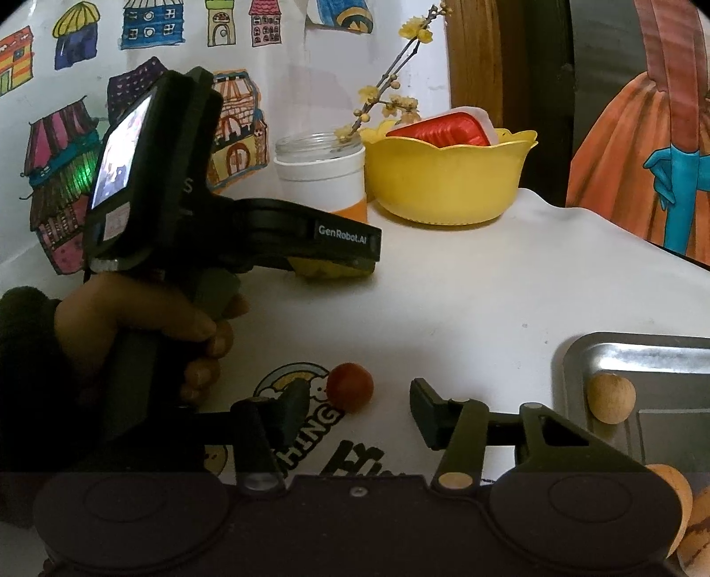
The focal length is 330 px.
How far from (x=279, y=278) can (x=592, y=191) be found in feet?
2.020

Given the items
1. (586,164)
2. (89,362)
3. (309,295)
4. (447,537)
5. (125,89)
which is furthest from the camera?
(586,164)

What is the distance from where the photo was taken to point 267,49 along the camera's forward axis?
0.227m

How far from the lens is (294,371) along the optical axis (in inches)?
7.54

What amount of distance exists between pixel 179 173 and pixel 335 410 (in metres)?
0.133

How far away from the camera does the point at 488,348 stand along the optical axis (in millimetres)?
193

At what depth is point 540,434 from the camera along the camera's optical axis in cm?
6.8

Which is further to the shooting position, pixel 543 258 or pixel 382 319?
pixel 543 258

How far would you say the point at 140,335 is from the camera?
0.374 ft

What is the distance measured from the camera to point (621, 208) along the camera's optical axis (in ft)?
1.595

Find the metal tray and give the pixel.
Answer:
[644, 355]

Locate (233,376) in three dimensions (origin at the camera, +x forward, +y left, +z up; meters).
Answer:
(0.190, 0.076, -0.043)

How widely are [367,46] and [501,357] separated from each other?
390 mm

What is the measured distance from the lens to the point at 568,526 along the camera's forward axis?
3.7cm

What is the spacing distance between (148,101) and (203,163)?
0.127 feet

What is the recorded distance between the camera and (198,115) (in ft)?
0.335

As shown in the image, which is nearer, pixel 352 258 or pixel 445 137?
pixel 352 258

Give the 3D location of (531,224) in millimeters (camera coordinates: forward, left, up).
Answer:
(333, -198, 93)
